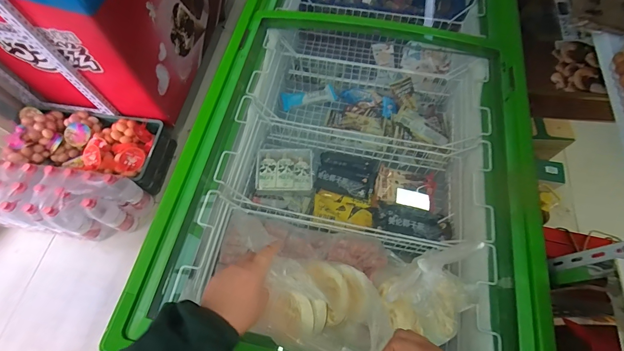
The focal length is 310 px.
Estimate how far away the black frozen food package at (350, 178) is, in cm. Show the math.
Opposite edges: (316, 169), (375, 181)
Real size ≈ 19.0 cm
Apparent size = √((375 − 316)² + (181 − 169)²) = 60 px
Depth = focal length × real size ÷ apparent size = 310 × 19.0 ÷ 60 = 98.2 cm
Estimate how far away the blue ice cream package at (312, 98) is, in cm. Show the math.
Opposite edges: (280, 103), (334, 91)
Real size ≈ 20.2 cm
Apparent size = √((334 − 280)² + (103 − 91)²) = 55 px
Depth = focal length × real size ÷ apparent size = 310 × 20.2 ÷ 55 = 113.9 cm
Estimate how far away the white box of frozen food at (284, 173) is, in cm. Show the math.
Opposite edges: (255, 170), (313, 170)
Real size ≈ 17.7 cm
Apparent size = 313 − 255 = 58 px
Depth = focal length × real size ÷ apparent size = 310 × 17.7 ÷ 58 = 94.6 cm
